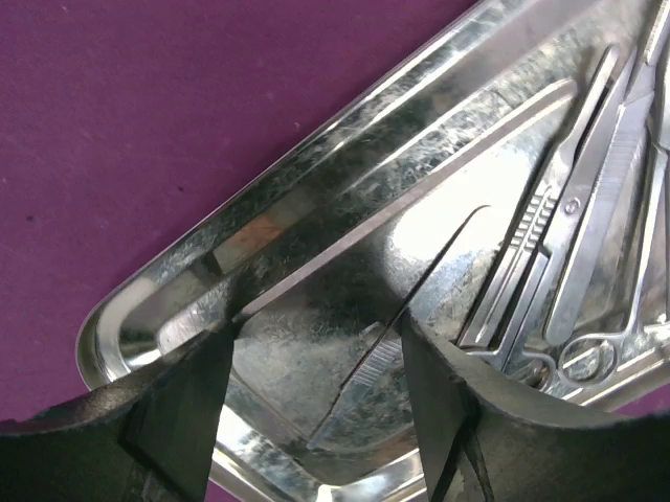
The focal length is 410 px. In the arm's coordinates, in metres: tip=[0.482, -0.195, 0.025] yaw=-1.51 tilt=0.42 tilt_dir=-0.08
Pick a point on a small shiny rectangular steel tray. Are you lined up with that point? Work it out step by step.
Small shiny rectangular steel tray: pixel (315, 253)
Spot straight below the gripper: (319, 321)
Offset right in the picture: about -0.001 m
Offset up in the picture: about 0.029 m
Picture right, in the arm's axes = (cos(yaw), sin(yaw)) = (cos(-1.51), sin(-1.51)) = (0.061, -0.998)
Picture up, in the arm's axes = (-sin(yaw), cos(yaw)) = (0.998, 0.061)
Move = offset right * picture right + offset up * picture up = -0.001 * (0.061, -0.998) + 0.029 * (0.998, 0.061) = (0.029, 0.003) m
Goal = tip + move = (0.482, -0.195) + (0.029, 0.003) = (0.511, -0.192) m
Distance to move = sqrt(0.029^2 + 0.003^2) = 0.029 m
Lined up (within 0.02 m)? 0.029 >= 0.02, so no
